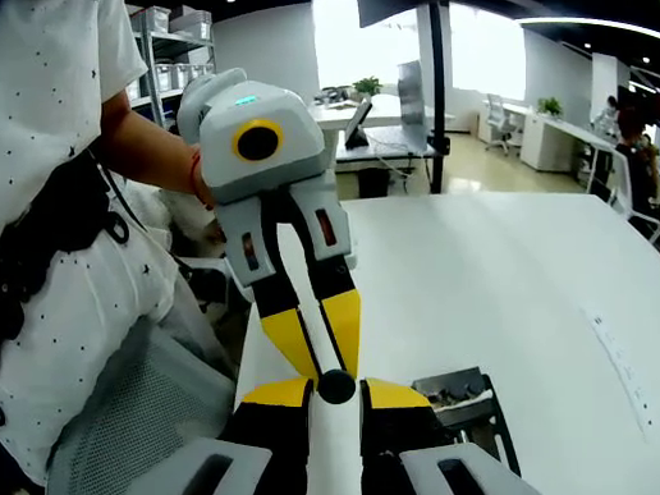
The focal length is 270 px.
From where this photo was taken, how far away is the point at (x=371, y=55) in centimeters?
approx. 338 centimetres

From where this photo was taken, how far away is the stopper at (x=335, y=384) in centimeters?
approx. 12 centimetres

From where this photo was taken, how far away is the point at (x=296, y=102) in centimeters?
approx. 13 centimetres

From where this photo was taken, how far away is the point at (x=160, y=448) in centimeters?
approx. 19 centimetres

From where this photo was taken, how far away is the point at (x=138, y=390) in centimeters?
approx. 20 centimetres

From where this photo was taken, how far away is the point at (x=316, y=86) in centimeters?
approx. 374 centimetres

